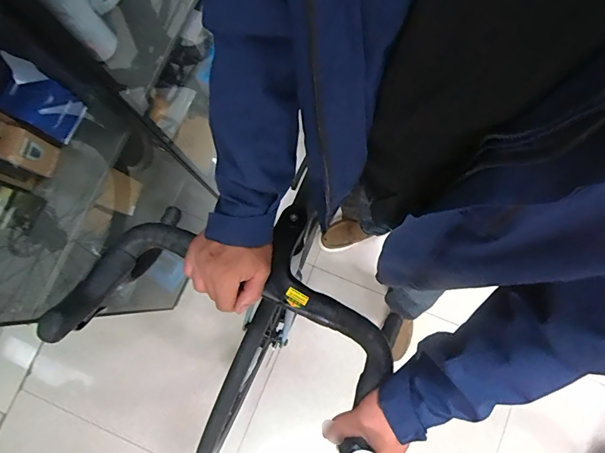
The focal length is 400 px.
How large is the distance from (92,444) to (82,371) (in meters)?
0.226

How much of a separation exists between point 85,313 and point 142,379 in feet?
2.955

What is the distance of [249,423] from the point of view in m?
1.283

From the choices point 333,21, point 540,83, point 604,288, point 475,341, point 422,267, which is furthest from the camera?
point 422,267

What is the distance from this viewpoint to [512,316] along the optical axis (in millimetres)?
353

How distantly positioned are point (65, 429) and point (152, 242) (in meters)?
1.093

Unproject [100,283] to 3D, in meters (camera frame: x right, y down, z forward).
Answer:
(-0.263, 0.075, 0.521)

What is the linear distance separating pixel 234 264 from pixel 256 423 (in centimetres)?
99.8

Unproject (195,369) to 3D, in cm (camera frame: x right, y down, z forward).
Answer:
(-34.5, 45.9, 127.9)

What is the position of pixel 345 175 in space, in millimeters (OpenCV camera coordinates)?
(45, -54, 415)

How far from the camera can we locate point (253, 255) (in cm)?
50.0

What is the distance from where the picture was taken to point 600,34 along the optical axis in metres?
0.188

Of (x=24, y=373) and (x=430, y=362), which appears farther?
(x=24, y=373)

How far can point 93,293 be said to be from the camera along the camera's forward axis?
1.687 feet

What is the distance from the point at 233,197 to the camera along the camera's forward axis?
478 millimetres

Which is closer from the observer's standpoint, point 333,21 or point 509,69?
point 509,69

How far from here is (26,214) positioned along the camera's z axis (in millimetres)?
677

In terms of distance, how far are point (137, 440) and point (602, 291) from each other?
1.374 m

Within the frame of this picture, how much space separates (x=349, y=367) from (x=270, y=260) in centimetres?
89.5

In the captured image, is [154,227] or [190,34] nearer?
[154,227]

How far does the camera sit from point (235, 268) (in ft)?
1.603

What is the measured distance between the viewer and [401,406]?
0.449m

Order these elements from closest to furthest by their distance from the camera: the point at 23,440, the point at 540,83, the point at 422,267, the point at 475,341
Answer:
the point at 540,83
the point at 475,341
the point at 422,267
the point at 23,440
